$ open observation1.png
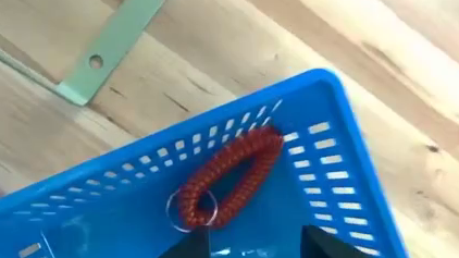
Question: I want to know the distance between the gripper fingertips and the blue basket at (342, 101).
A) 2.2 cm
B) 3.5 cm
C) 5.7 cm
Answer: C

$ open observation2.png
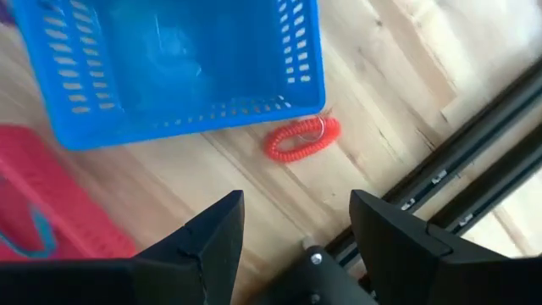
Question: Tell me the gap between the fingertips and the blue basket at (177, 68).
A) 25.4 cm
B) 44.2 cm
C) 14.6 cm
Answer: C

